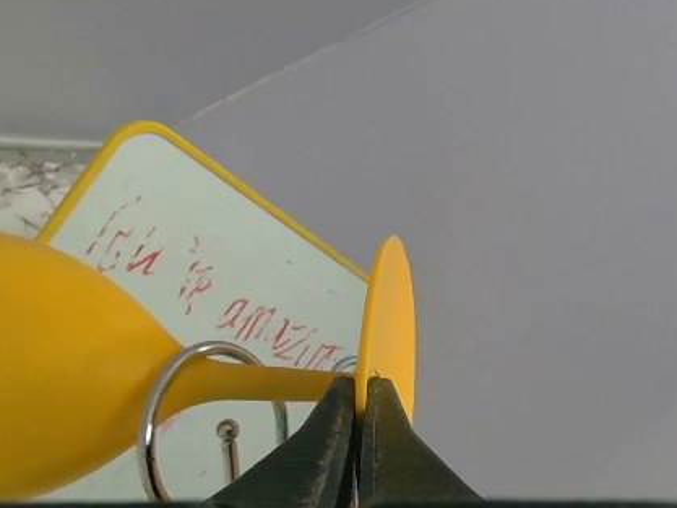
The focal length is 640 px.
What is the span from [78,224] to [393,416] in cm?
30.7

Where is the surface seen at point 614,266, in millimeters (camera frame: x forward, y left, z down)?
(614, -275, 12)

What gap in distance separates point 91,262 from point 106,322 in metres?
0.249

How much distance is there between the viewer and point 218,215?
1.422 feet

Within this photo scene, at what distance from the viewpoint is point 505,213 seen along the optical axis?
0.649 metres

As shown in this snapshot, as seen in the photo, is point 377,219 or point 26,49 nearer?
point 26,49

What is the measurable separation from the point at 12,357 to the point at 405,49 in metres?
0.592

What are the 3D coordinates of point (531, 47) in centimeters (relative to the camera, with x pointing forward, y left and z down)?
(62.2, -18.8, -20.0)

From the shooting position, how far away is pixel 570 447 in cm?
64.7

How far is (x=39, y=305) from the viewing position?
0.151 m

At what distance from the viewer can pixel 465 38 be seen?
2.117 ft

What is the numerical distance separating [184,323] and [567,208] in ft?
1.275

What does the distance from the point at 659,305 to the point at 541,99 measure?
234mm

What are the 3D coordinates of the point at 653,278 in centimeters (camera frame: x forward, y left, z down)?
(60.1, -31.0, 2.3)

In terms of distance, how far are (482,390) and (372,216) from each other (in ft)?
0.739

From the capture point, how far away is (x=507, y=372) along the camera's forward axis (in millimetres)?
665

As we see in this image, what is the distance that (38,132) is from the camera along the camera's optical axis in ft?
2.085

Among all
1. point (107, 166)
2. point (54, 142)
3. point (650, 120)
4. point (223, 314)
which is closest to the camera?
point (107, 166)

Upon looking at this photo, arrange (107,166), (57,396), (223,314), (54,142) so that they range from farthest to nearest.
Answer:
(54,142)
(223,314)
(107,166)
(57,396)

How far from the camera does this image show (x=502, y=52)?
63.3 cm

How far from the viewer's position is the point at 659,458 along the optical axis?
0.613 m

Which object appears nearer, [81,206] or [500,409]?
[81,206]

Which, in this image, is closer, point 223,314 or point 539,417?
point 223,314
